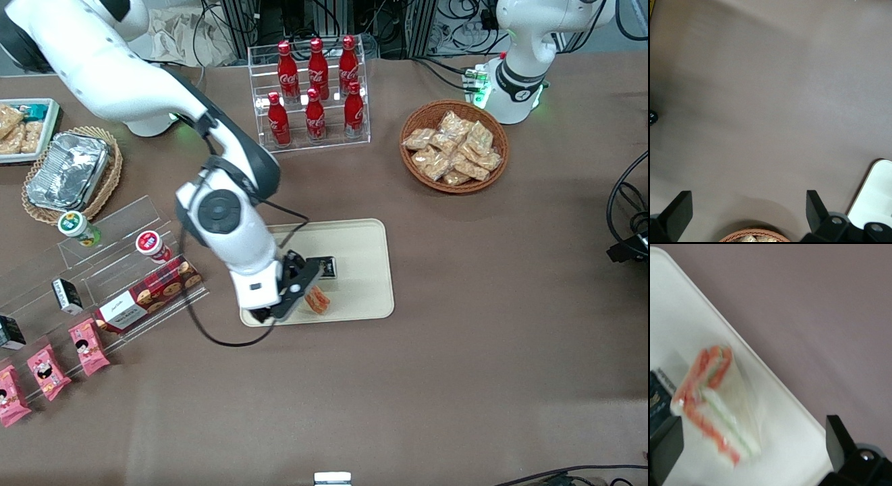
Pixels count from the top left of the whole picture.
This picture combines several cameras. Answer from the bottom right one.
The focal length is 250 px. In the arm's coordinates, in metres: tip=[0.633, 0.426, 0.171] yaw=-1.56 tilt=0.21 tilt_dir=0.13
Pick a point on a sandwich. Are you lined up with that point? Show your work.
Sandwich: pixel (715, 402)
Where the gripper would land: (769, 383)
Error right in the picture ≈ -0.061 m
Error up in the picture ≈ -0.016 m
Picture right, in the arm's axes = (cos(yaw), sin(yaw)) = (cos(-1.56), sin(-1.56)) = (0.011, -1.000)
Picture up, in the arm's axes = (-sin(yaw), cos(yaw)) = (1.000, 0.011)
Move = error right × picture right + error up × picture up = -0.061 × (0.011, -1.000) + (-0.016) × (1.000, 0.011) = (-0.017, 0.061) m
Target = tip + move = (0.633, 0.426) + (-0.017, 0.061) = (0.616, 0.487) m
Length of the move = √((-0.017)² + 0.061²) = 0.063 m
Lined up (within 0.02 m)? 0.063 ≥ 0.02, so no
